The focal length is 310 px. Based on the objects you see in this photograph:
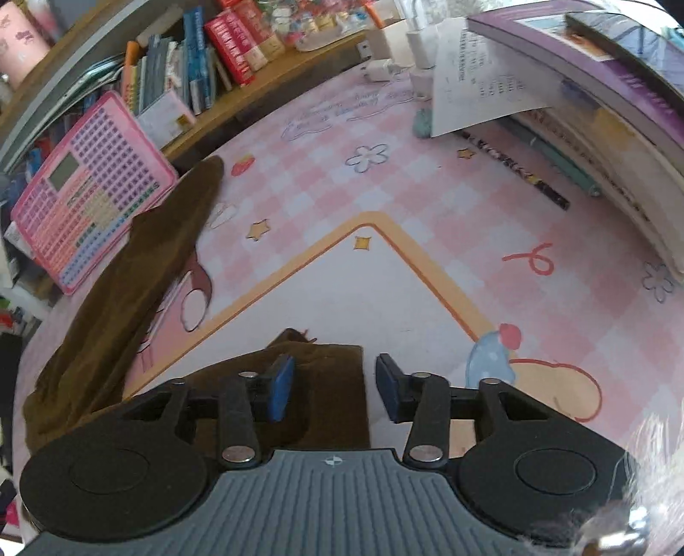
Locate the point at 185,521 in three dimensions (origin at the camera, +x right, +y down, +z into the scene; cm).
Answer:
(-2.3, 3.8, 3.7)

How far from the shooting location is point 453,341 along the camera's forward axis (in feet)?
0.574

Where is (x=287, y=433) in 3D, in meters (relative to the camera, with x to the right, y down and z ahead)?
(-0.023, 0.079, 0.156)

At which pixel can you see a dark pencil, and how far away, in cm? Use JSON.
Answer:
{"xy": [547, 191], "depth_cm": 19.1}

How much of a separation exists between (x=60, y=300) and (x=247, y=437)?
2.213ft

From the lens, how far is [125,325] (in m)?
0.284

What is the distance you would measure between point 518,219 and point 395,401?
0.171 m

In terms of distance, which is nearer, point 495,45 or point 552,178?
point 495,45

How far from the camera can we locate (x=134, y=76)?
37.3cm

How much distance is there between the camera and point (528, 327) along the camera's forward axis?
0.159m

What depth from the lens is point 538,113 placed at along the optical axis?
0.192m

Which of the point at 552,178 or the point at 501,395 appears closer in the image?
the point at 501,395

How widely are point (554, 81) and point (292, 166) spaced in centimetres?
27.0

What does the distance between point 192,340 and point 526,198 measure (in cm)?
29.6

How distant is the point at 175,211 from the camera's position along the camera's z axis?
14.02 inches

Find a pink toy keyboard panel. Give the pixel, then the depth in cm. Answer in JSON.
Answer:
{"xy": [85, 201], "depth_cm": 40.4}

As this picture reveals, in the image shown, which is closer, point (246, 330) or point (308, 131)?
point (246, 330)

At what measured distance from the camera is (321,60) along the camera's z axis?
0.426 metres

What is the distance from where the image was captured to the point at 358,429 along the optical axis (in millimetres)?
155
